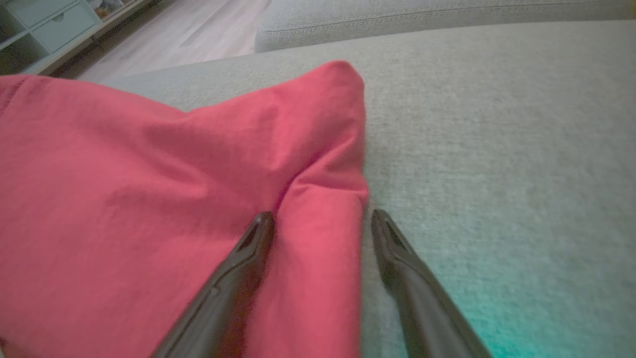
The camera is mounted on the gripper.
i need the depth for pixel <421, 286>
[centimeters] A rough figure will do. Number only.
7
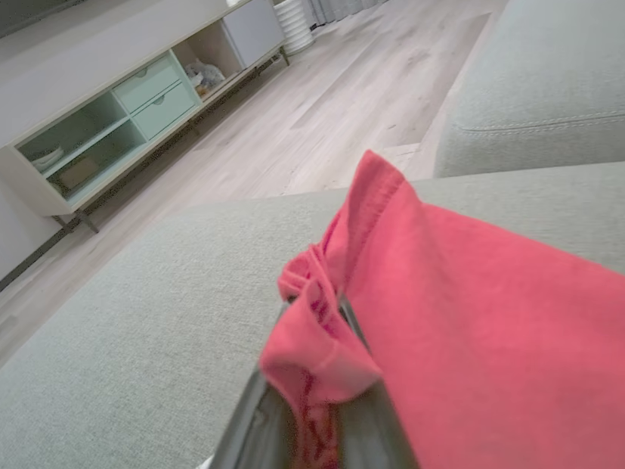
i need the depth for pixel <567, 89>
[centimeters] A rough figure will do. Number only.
39
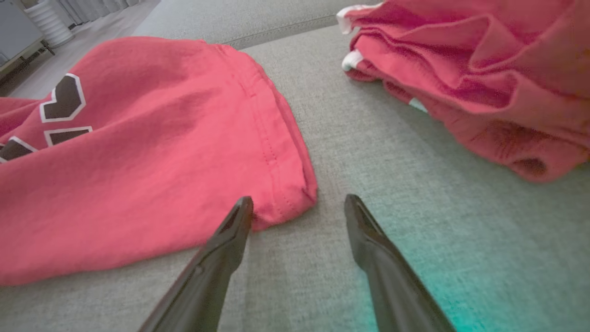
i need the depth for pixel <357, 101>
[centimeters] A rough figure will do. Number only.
15
